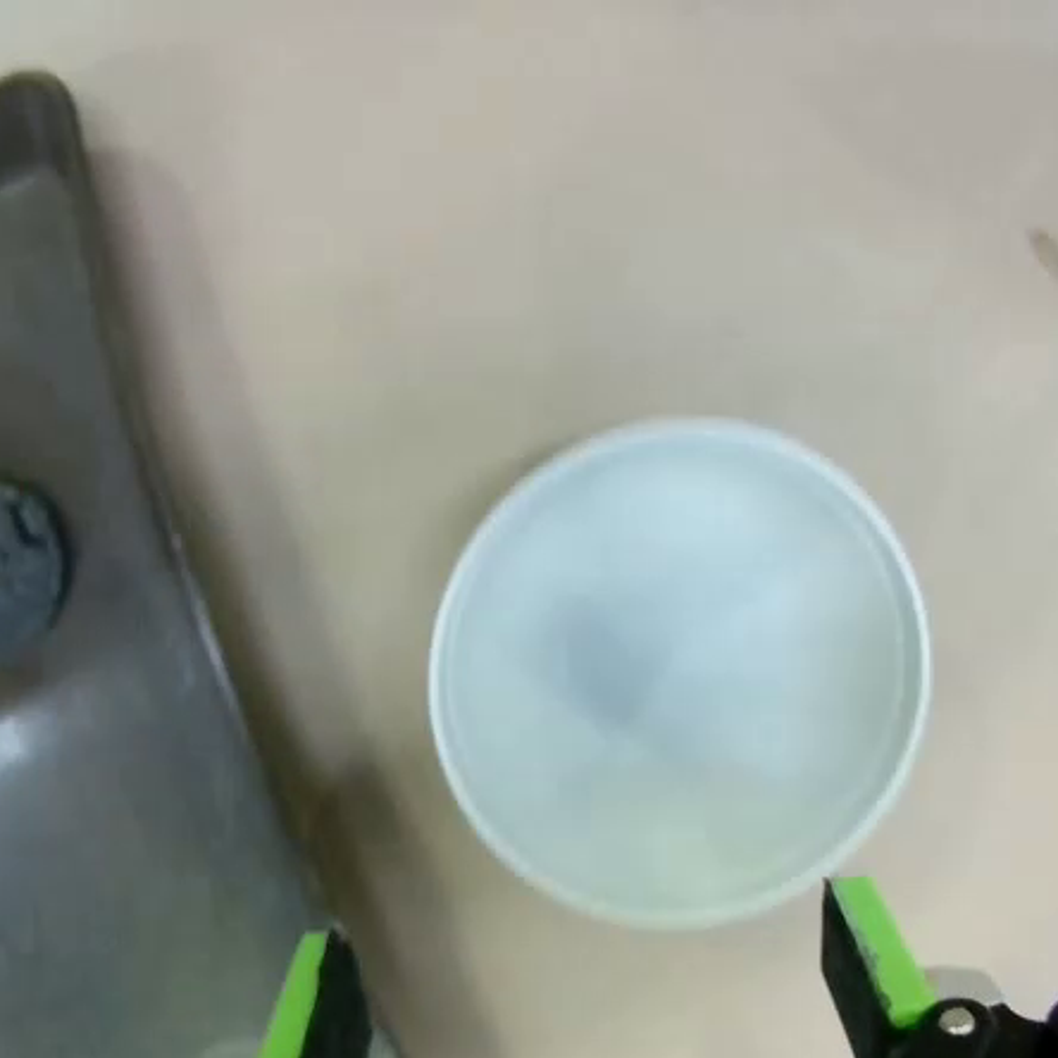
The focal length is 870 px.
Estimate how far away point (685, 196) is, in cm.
21.7
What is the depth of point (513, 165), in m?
0.216
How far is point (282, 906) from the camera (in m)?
0.239
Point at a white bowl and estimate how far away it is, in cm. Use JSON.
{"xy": [677, 666], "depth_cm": 23.3}
